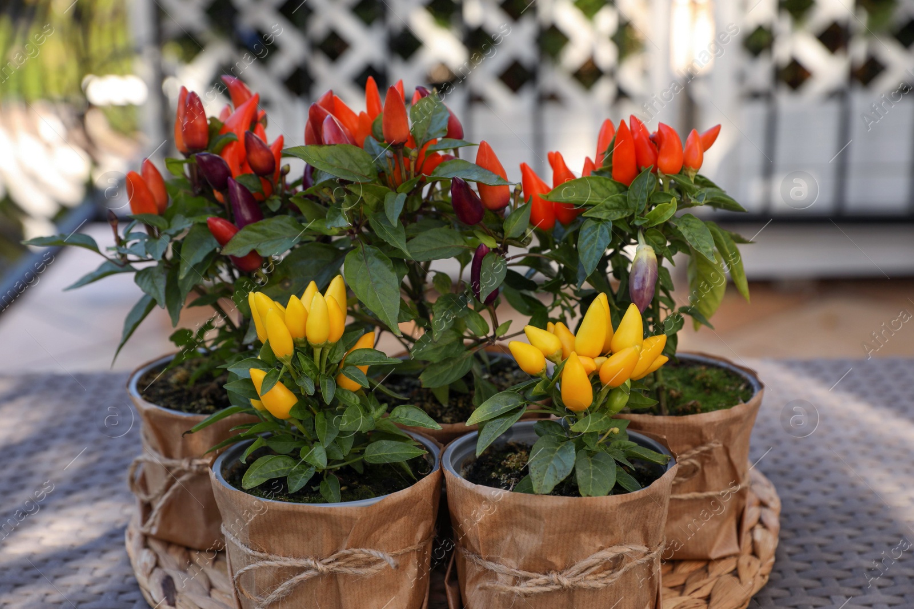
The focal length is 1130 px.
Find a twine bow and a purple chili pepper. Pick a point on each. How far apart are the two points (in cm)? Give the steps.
Twine bow: pixel (573, 573), depth ~ 52.2 cm
Purple chili pepper: pixel (642, 277), depth ~ 53.2 cm
Offset in the image plane ~ 14.1 cm
Depth offset = 53.2 - 52.2 = 1.0 cm
Distance = sqrt(offset in the image plane**2 + depth offset**2) = sqrt(14.1**2 + 1.0**2) = 14.1 cm
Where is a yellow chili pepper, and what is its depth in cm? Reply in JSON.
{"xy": [359, 344], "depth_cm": 54.6}
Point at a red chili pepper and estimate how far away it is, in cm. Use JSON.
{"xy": [560, 179], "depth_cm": 57.6}
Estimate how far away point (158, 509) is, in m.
0.642
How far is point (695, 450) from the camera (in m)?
0.604
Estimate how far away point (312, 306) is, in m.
0.514
